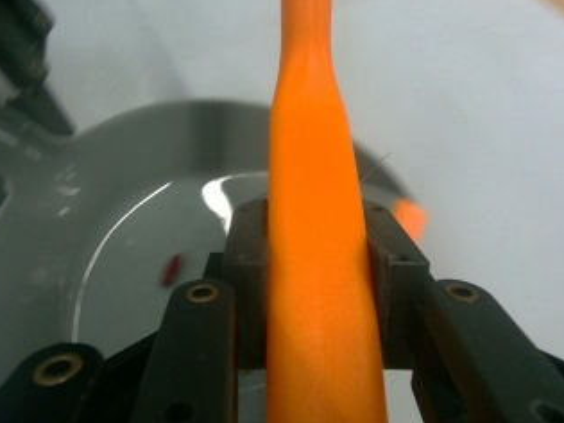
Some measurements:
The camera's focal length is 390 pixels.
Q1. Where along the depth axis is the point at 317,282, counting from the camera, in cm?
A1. Approx. 8.1 centimetres

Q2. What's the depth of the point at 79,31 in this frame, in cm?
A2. Approx. 27.6 centimetres

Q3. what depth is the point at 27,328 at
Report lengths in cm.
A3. Approx. 16.5 centimetres

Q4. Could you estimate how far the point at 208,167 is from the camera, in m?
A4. Approx. 0.218 metres

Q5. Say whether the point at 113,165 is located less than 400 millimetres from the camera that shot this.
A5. Yep

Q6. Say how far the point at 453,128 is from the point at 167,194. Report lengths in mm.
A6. Approx. 178 millimetres

